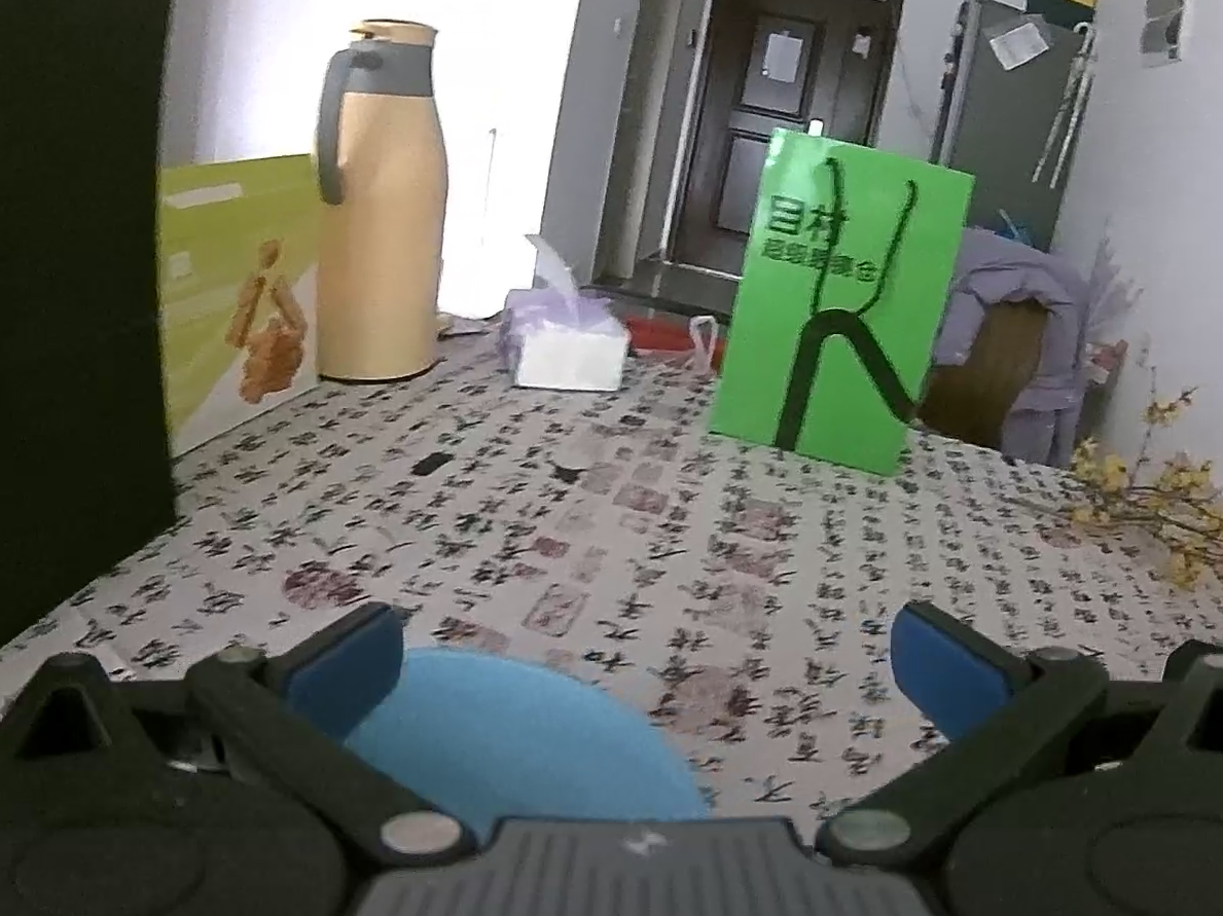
Prompt: Grasp planning: width of the green paper bag located at [853, 243]?
[A] 5.3 centimetres [B] 2.9 centimetres [C] 9.8 centimetres [D] 18.1 centimetres
Response: D

Prompt: I'm wondering how far the green paper bag located at [853, 243] is from the tall black paper bag located at [1, 461].
[A] 63.6 centimetres [B] 90.9 centimetres [C] 44.6 centimetres [D] 31.2 centimetres
Response: A

Prompt: The green paper bag located at [853, 243] — depth?
[A] 114.5 centimetres [B] 19.9 centimetres [C] 35.7 centimetres [D] 63.9 centimetres
Response: D

Prompt: From this vantage point, how far off is the tall black paper bag located at [1, 461]?
[A] 14.6 centimetres [B] 7.6 centimetres [C] 27.8 centimetres [D] 53.0 centimetres
Response: C

Prompt: Camera-to-beige thermos jug range?
[A] 107.4 centimetres [B] 338.4 centimetres [C] 60.5 centimetres [D] 190.7 centimetres
Response: C

